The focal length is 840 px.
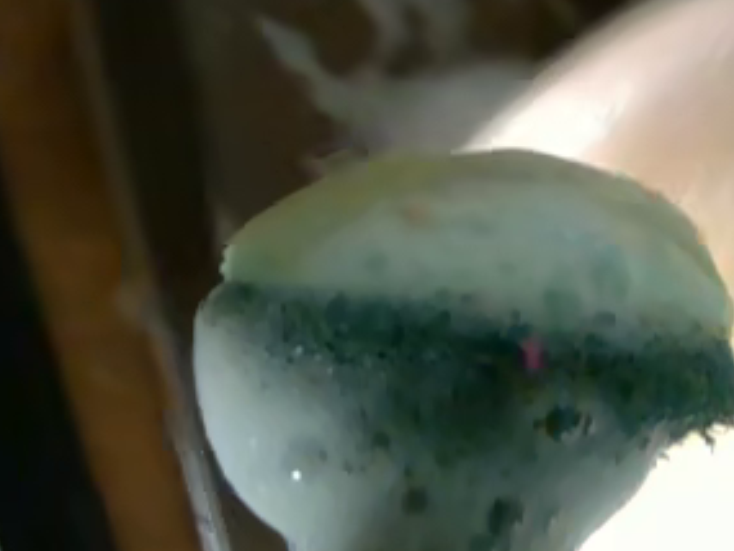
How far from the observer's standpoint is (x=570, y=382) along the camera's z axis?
0.068 m

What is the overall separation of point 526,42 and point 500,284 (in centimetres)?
9.6

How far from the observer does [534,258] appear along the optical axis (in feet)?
0.229

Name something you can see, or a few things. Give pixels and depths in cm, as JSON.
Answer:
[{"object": "sponge", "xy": [464, 392], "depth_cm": 6.8}]

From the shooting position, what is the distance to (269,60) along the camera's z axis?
16.5 centimetres

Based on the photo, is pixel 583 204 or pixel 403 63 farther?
pixel 403 63

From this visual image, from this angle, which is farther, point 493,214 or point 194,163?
point 194,163

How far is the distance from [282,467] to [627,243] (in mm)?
36

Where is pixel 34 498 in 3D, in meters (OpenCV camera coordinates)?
(-0.069, 0.046, 0.186)

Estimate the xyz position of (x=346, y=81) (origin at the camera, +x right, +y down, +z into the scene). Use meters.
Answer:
(-0.004, -0.038, 0.163)

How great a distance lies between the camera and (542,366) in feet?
0.222

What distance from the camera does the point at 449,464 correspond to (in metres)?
0.068

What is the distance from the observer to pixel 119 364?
0.653ft

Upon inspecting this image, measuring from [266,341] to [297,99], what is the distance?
0.331 ft

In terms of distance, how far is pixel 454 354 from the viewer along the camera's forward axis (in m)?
0.068

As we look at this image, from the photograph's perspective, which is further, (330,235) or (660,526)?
(660,526)

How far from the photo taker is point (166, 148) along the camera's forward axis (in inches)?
6.96
